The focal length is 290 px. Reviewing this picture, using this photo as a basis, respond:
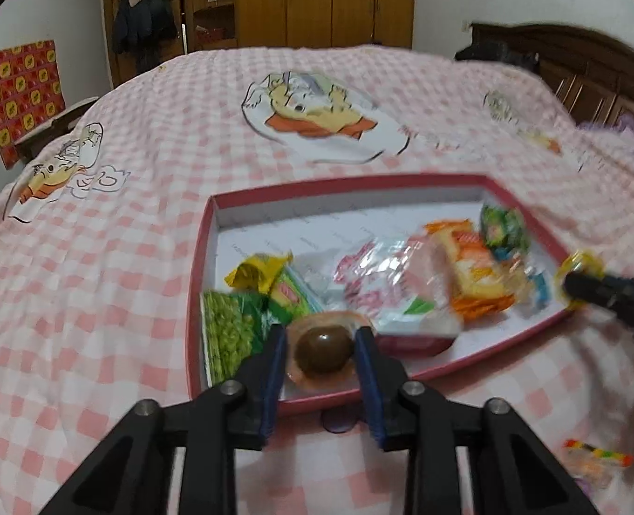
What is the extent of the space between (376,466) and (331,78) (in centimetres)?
62.0

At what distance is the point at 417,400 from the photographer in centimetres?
7.1

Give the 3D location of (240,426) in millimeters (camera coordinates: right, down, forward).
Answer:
(-21, 46, 65)

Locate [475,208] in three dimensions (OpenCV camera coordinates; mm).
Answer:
(165, -51, 261)

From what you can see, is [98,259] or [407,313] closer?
[407,313]

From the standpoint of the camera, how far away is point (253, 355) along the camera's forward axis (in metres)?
0.098

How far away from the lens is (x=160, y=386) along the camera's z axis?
12.8cm

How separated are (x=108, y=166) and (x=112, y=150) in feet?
0.227

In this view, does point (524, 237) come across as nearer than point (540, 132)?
Yes

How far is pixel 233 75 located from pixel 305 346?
57.5cm

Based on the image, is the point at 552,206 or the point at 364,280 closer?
the point at 364,280

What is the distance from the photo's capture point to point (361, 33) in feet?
6.486

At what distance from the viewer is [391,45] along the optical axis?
2092 millimetres

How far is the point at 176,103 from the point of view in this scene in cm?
41.7

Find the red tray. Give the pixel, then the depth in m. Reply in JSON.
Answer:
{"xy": [195, 289], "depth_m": 0.154}

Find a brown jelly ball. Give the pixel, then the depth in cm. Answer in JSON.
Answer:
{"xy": [323, 352], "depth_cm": 11.2}

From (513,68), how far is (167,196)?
1.215 meters

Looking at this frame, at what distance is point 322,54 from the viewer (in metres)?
0.576

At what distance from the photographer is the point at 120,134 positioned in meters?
0.401
